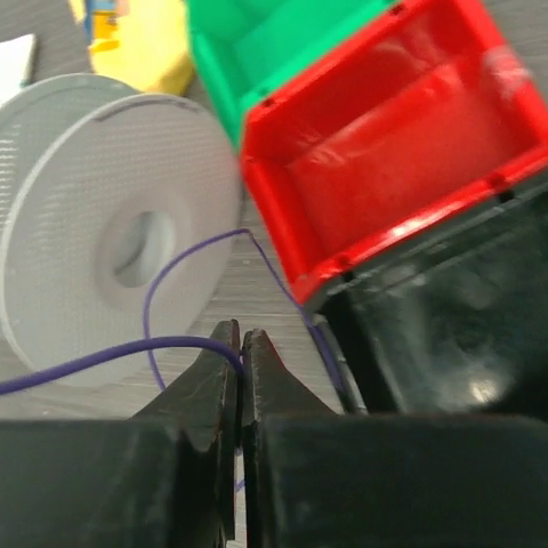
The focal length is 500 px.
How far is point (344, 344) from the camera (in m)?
0.324
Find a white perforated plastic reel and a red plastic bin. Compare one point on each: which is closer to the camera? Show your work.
White perforated plastic reel: pixel (34, 119), depth ≈ 29.3 cm
Red plastic bin: pixel (408, 128), depth ≈ 34.2 cm
Depths: 29.3 < 34.2
Answer: white perforated plastic reel
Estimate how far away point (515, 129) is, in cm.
27.6
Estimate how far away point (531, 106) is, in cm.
23.8
